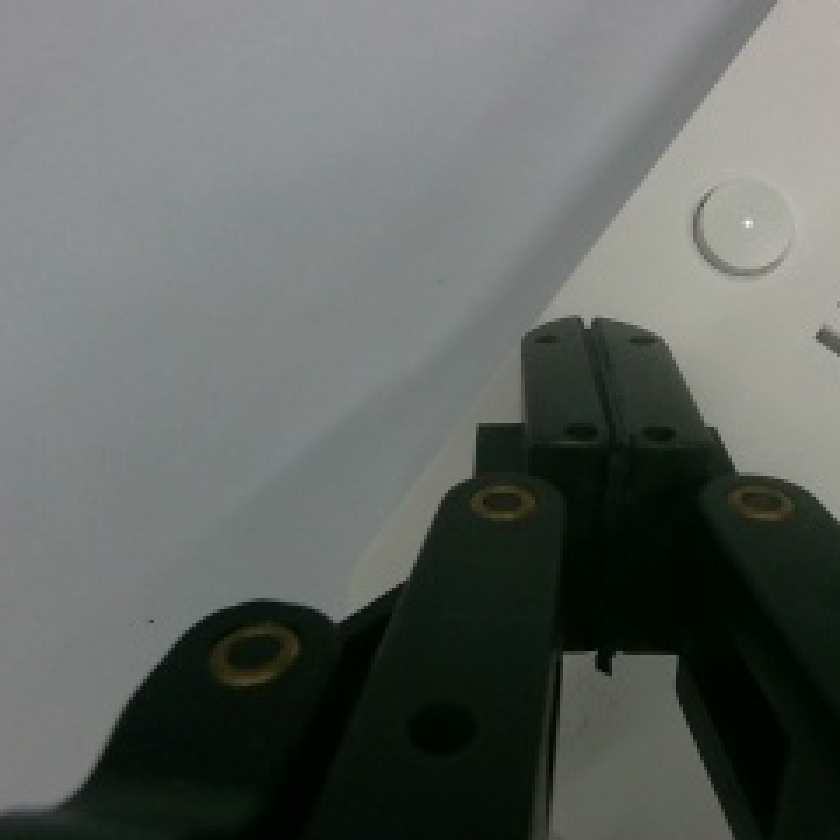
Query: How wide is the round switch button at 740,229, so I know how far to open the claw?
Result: I'd say 1.5cm.
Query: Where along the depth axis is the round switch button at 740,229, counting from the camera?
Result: The round switch button at 740,229 sits about 11.5cm away.
